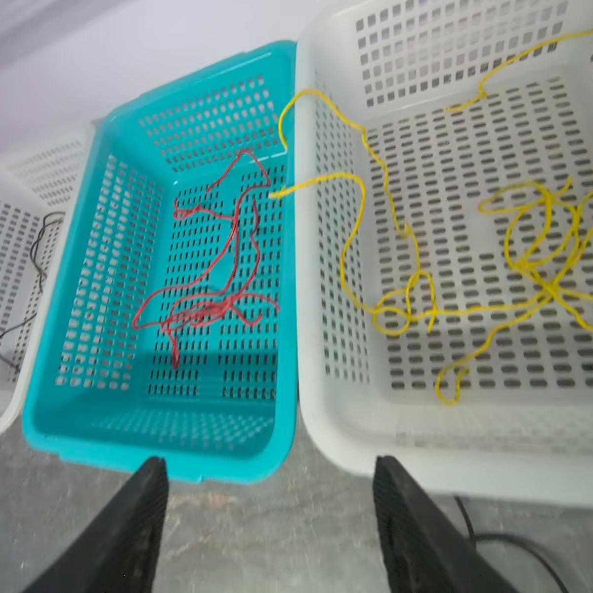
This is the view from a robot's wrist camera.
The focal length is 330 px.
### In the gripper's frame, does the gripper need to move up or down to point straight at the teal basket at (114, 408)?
You'd move down.

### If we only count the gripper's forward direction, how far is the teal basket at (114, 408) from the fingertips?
The teal basket at (114, 408) is 7.6 inches ahead.

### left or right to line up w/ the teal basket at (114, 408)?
I'm going with left.

